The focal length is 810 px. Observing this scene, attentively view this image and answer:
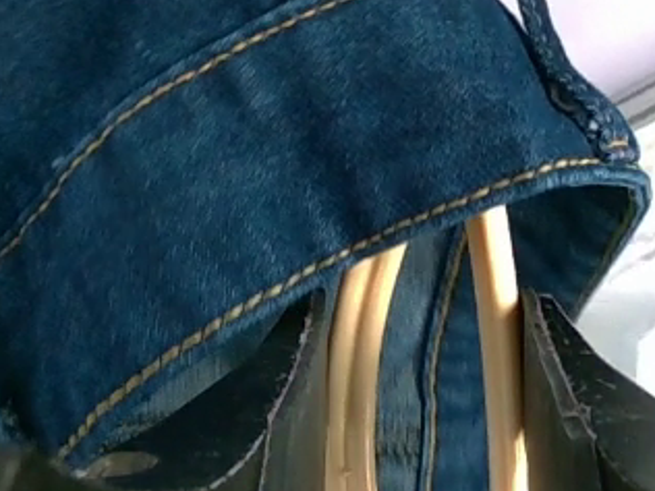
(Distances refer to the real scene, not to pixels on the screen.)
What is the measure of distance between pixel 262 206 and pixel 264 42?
26 mm

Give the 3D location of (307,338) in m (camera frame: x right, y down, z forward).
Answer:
(-0.002, 0.013, 0.116)

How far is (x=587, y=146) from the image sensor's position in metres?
0.122

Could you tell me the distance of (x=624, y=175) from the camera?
4.80 inches

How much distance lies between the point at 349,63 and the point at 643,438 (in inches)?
2.69

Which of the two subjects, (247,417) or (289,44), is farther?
(289,44)

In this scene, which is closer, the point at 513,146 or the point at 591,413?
the point at 591,413

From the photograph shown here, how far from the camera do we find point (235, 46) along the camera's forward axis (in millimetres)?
125

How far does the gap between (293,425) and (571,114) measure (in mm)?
68

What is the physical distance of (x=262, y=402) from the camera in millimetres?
95

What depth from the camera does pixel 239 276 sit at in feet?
0.382

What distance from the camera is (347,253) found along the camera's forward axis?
0.116m

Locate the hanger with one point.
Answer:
[353, 411]

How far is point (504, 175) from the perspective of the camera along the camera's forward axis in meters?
0.115

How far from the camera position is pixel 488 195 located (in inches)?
4.51

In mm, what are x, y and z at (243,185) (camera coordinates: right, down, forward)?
(-12, -9, 119)

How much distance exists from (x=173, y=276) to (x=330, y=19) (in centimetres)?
4.4
